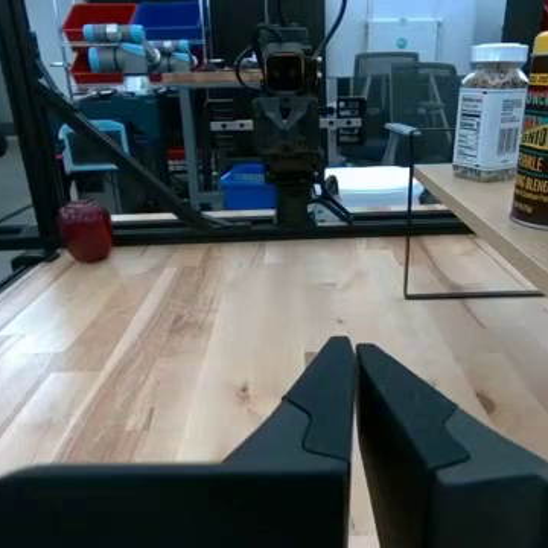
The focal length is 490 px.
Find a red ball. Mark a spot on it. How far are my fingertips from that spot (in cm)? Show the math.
Where the fingertips would meet: pixel (356, 361), depth ≈ 10.9 cm
Red ball: pixel (84, 219), depth ≈ 66.2 cm
Forward = object depth − fingertip depth = 66.2 − 10.9 = 55.3 cm
Right of the fingertips ≈ -31.2 cm
Down from the fingertips ≈ -9.7 cm
Straight-line distance = √(forward² + right² + down²) = √(55.3² + (-31.2)² + (-9.7)²) = 64.2 cm
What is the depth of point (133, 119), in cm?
248.6
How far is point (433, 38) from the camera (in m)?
4.237
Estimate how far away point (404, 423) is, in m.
0.069
